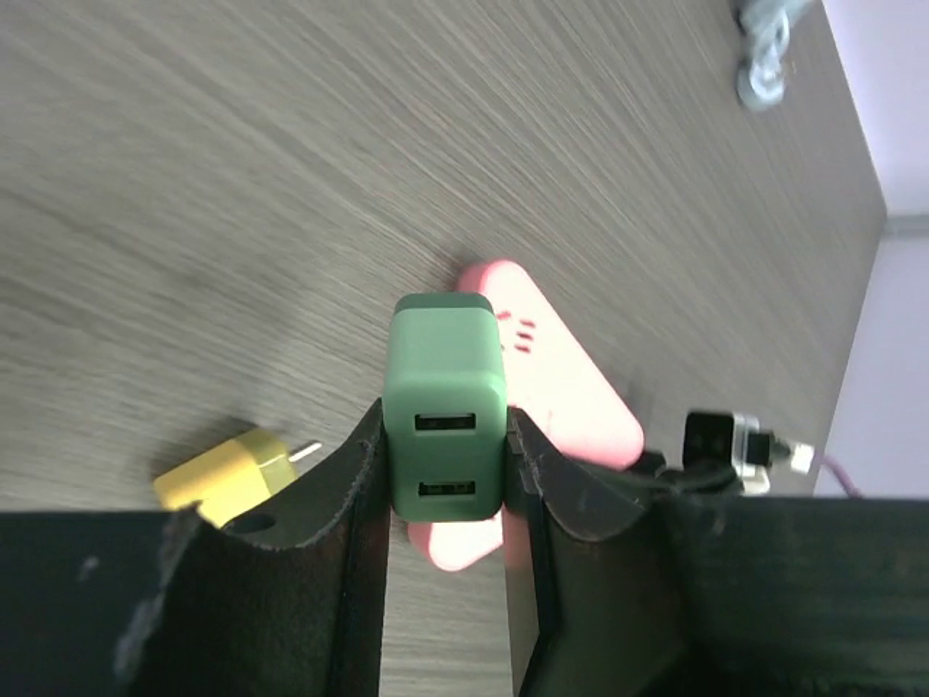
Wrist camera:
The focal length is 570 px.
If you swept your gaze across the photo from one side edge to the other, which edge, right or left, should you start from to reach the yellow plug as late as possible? right
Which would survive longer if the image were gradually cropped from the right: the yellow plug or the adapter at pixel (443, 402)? the yellow plug
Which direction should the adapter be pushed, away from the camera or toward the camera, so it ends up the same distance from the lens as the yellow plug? away from the camera
